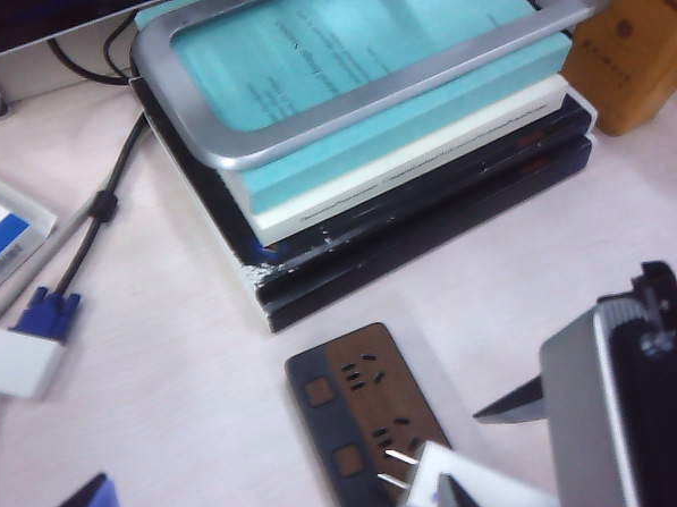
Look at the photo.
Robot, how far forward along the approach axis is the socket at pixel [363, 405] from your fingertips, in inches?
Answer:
~6.4 inches
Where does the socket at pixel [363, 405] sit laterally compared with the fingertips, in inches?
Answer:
1.2 inches to the right
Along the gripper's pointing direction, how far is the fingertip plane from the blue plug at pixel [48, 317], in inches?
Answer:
~8.8 inches
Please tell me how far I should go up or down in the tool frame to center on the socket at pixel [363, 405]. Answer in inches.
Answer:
5.3 inches down
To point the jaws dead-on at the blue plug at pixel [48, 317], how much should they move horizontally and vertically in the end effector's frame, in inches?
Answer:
7.0 inches to the left, 4.5 inches down
